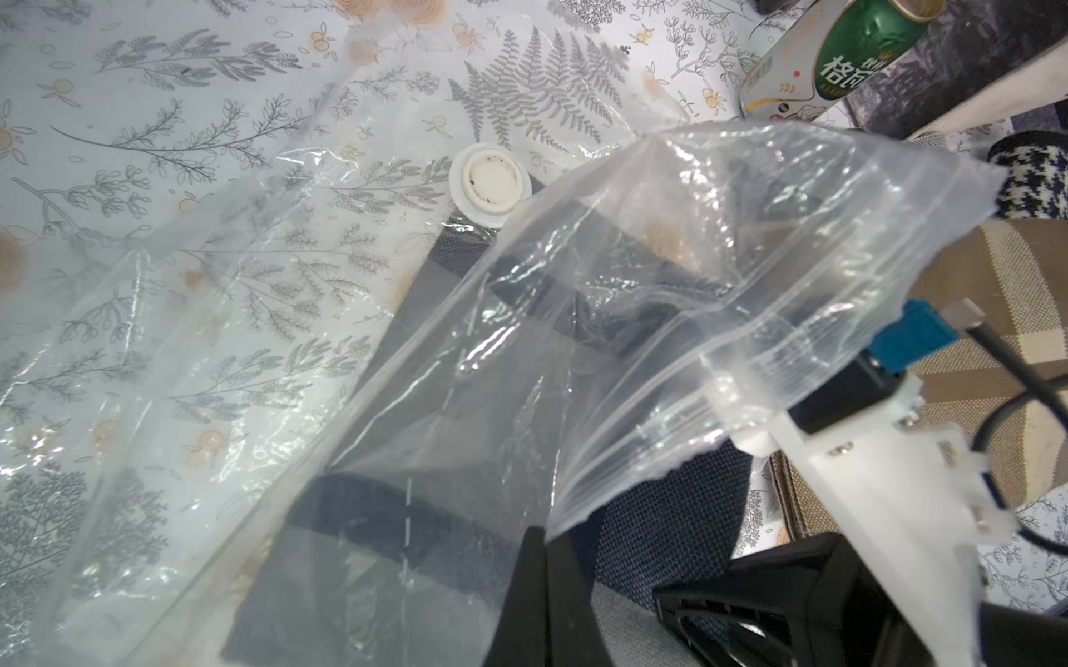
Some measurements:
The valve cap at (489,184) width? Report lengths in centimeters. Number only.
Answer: 5.4
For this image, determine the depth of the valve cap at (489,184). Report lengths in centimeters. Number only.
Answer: 27.2
